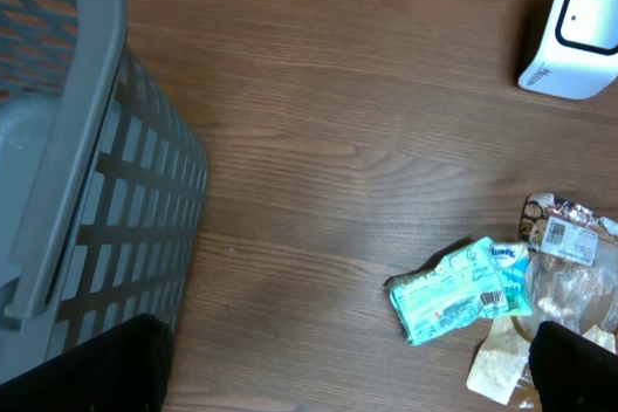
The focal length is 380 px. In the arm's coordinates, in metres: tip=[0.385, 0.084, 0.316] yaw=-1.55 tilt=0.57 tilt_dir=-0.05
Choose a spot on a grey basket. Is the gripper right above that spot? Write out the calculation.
Grey basket: at (71, 177)
Where the gripper would land: (332, 269)
Offset right in the picture ≈ -0.103 m
Offset up in the picture ≈ 0.047 m
Picture right, in the arm's axes = (cos(yaw), sin(yaw)) = (cos(-1.55), sin(-1.55)) = (0.021, -1.000)
Picture up, in the arm's axes = (-sin(yaw), cos(yaw)) = (1.000, 0.021)
Move = offset right · picture right + offset up · picture up = -0.103 · (0.021, -1.000) + 0.047 · (1.000, 0.021) = (0.045, 0.104) m
Target = tip + move = (0.385, 0.084) + (0.045, 0.104) = (0.430, 0.188) m
Distance to move = √(0.045² + 0.104²) = 0.113 m
Lined up (within 0.02 m)? 0.113 ≥ 0.02, so no
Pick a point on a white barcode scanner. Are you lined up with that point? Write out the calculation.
White barcode scanner: at (576, 54)
Where the gripper would land: (332, 269)
Offset right in the picture ≈ 0.240 m
Offset up in the picture ≈ 0.218 m
Picture right, in the arm's axes = (cos(yaw), sin(yaw)) = (cos(-1.55), sin(-1.55)) = (0.021, -1.000)
Picture up, in the arm's axes = (-sin(yaw), cos(yaw)) = (1.000, 0.021)
Move = offset right · picture right + offset up · picture up = 0.240 · (0.021, -1.000) + 0.218 · (1.000, 0.021) = (0.223, -0.235) m
Target = tip + move = (0.385, 0.084) + (0.223, -0.235) = (0.608, -0.151) m
Distance to move = √(0.223² + (-0.235)²) = 0.324 m
Lined up (within 0.02 m)? 0.324 ≥ 0.02, so no
